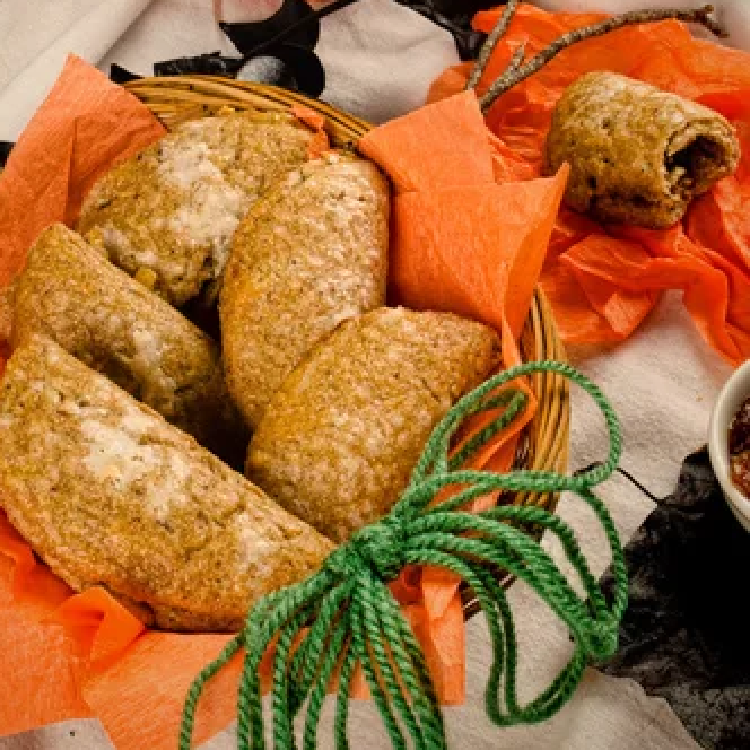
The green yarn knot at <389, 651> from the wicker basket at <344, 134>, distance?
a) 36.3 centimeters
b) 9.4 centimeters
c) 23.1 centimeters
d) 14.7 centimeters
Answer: c
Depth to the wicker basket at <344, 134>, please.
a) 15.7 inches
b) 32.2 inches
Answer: b
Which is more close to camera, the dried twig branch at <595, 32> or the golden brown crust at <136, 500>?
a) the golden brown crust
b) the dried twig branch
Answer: a
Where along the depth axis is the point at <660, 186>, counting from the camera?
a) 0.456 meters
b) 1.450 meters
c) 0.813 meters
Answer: c
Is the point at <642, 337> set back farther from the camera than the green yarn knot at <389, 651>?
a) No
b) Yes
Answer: b
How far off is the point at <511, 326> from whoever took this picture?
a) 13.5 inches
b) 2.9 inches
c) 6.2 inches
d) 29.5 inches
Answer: d
